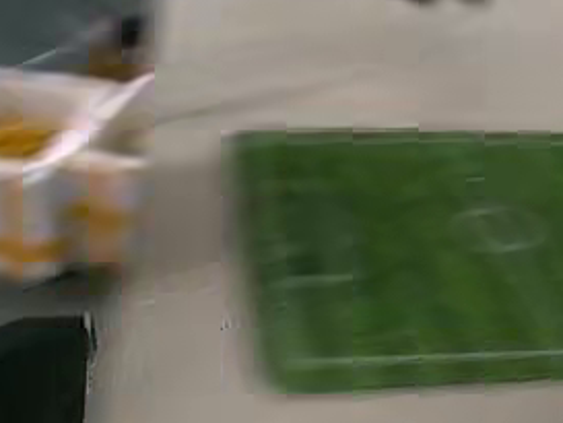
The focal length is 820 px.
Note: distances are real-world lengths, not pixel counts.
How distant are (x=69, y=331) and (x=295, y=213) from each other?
0.27 meters

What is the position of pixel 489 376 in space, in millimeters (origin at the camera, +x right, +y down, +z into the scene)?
(73, 58, 275)

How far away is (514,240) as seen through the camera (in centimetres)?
35.3

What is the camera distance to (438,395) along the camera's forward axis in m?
0.27

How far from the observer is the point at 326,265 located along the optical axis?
0.33 meters

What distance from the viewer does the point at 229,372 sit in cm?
27.4

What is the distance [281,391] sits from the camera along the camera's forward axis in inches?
10.53

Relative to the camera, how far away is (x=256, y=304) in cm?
30.7

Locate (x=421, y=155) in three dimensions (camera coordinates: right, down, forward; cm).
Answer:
(7.2, -2.8, 41.8)

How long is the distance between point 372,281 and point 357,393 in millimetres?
64

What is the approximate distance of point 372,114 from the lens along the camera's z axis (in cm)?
45.9

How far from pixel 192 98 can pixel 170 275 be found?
170 millimetres

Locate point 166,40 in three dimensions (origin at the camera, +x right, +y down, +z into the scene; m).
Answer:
(-0.074, -0.110, 0.547)

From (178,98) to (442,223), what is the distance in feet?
0.59

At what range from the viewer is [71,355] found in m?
0.10

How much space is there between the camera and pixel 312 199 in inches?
14.79

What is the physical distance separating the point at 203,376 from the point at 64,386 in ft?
0.60
